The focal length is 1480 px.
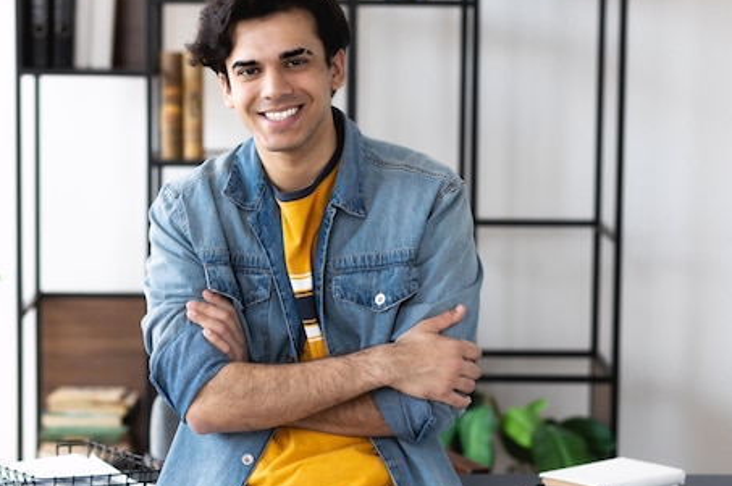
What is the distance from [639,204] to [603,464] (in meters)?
2.13

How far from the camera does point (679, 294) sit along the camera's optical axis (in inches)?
183

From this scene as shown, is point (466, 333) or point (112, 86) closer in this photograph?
point (466, 333)

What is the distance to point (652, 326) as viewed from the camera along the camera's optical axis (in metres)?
4.67

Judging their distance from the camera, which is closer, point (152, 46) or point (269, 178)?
point (269, 178)

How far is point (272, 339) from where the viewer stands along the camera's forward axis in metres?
2.41

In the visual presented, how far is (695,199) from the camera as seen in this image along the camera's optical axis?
15.1 feet

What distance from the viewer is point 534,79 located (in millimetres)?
4572

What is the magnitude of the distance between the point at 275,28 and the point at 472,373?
0.64 m

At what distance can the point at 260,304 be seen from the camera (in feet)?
7.88

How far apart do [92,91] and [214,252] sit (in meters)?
2.31

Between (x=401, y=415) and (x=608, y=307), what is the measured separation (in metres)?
2.48

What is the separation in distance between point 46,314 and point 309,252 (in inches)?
94.0

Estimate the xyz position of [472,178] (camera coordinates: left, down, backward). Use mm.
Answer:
(-305, -185, -4260)

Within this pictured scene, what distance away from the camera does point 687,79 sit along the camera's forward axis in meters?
4.57

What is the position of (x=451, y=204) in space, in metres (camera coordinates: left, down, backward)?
(-0.14, -0.06, -2.43)

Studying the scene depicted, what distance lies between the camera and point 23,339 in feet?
15.2

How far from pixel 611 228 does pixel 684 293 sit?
1.03 feet

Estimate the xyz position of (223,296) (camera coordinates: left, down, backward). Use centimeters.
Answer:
(23, 9, -238)

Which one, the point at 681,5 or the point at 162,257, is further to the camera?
the point at 681,5

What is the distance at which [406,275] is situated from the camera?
239 centimetres
